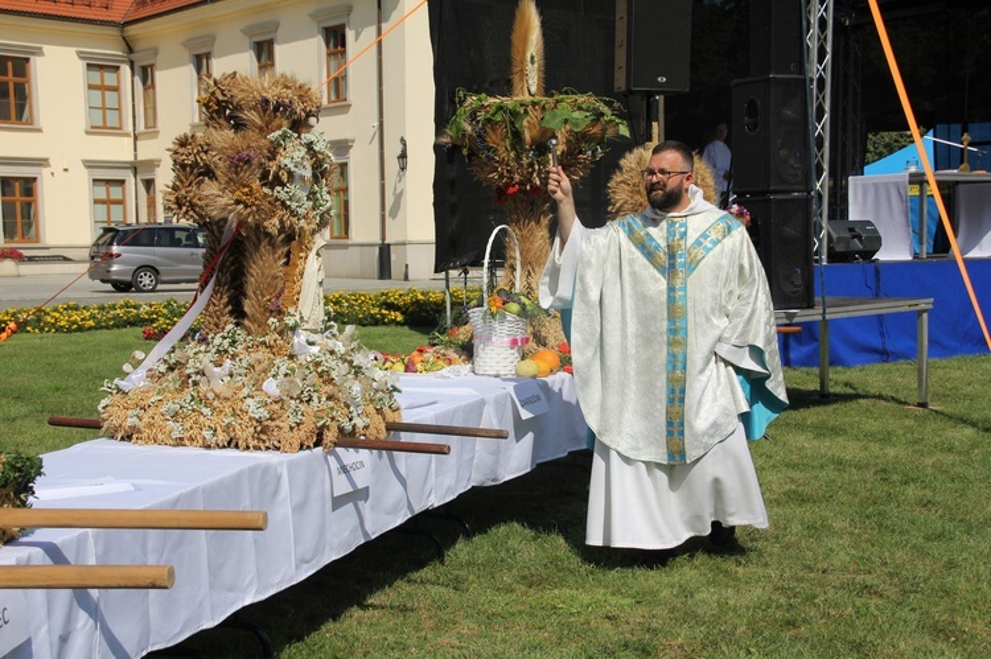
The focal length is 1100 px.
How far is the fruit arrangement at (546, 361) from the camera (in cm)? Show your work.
Edge pixels: (515, 367), (570, 356)
Real size: about 28.4 cm
Size in the image = sqrt((570 - 515)^2 + (367 - 356)^2) = 56 px
Distance from the camera = focal length * real size / size in the image = 1100 * 28.4 / 56 = 557.9 cm
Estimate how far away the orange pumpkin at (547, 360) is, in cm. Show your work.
Edge pixels: (531, 358), (560, 358)
Real size: about 14.5 cm
Size in the image = 560 - 531 = 29 px
Distance from the camera = focal length * real size / size in the image = 1100 * 14.5 / 29 = 550.0 cm
